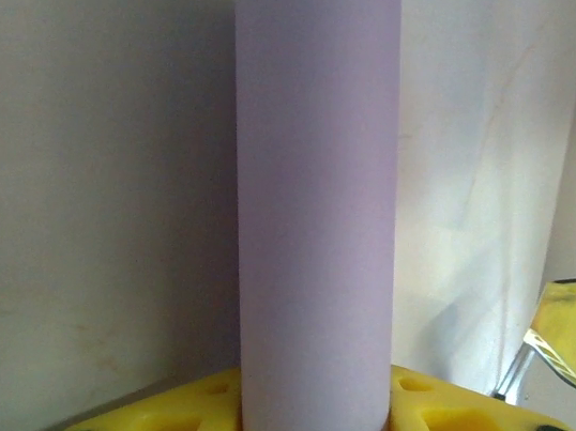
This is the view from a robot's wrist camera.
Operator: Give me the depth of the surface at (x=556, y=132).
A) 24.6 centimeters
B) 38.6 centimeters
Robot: B) 38.6 centimeters
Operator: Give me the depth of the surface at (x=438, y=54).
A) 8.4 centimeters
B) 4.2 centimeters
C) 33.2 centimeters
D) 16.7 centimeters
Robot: D) 16.7 centimeters
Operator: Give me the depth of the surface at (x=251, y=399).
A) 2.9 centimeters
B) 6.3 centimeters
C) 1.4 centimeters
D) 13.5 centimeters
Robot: B) 6.3 centimeters
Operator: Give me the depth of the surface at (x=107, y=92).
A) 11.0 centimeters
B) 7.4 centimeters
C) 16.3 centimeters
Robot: B) 7.4 centimeters
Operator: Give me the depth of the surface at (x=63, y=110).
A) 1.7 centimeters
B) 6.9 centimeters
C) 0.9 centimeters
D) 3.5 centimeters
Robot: B) 6.9 centimeters
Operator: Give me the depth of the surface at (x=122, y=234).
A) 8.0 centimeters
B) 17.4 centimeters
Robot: A) 8.0 centimeters
